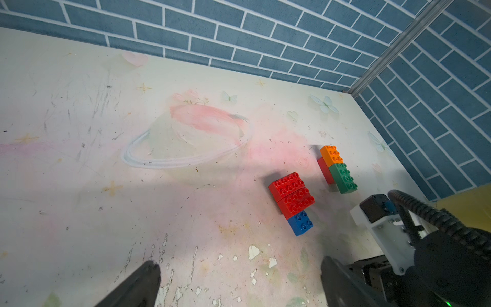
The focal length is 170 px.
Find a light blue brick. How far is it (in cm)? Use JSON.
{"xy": [231, 12], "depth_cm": 40.8}
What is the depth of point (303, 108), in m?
0.528
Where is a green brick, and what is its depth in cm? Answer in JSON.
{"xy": [340, 173], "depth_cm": 37.6}
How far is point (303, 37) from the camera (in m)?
0.500
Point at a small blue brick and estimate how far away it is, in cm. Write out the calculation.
Location: (300, 224)
Edge pixels: (292, 228), (308, 218)
Size in pixels = sqrt((308 - 292)^2 + (228 - 218)^2) = 19 px
True size ≈ 3.5 cm
Distance from the camera = focal length * true size / size in pixels = 170 * 3.5 / 19 = 31.3 cm
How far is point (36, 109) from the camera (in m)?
0.267
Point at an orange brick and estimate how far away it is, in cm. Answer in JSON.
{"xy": [330, 154], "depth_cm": 39.6}
